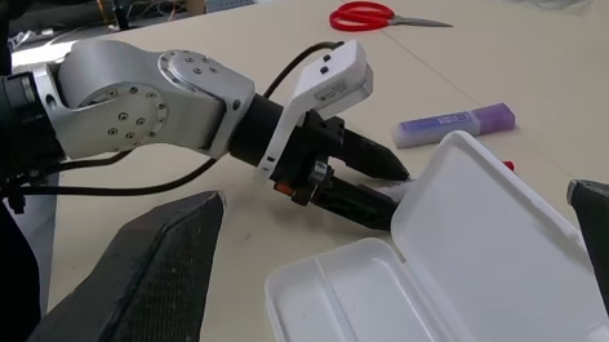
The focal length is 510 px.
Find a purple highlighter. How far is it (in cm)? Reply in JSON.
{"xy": [494, 118], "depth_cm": 46.0}
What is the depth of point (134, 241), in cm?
7.4
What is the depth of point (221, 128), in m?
0.334
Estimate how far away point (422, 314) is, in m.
0.308
